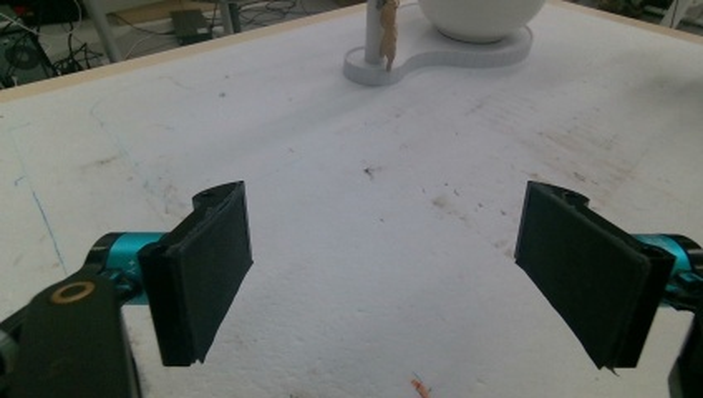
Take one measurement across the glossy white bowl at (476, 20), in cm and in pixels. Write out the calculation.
Actual size ≈ 9.6 cm
Opposite edges: (430, 21), (529, 21)
Size in pixels = 529 - 430 = 99 px
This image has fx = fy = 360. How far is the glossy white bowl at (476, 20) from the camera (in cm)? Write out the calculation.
Distance = focal length · actual size / size in pixels = 360 · 9.6 / 99 = 34.9 cm
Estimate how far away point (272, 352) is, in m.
0.153
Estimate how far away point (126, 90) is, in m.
0.310
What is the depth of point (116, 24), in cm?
205.3
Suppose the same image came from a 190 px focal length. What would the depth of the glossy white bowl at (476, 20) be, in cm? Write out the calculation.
Distance = focal length · actual size / size in pixels = 190 · 9.6 / 99 = 18.4 cm
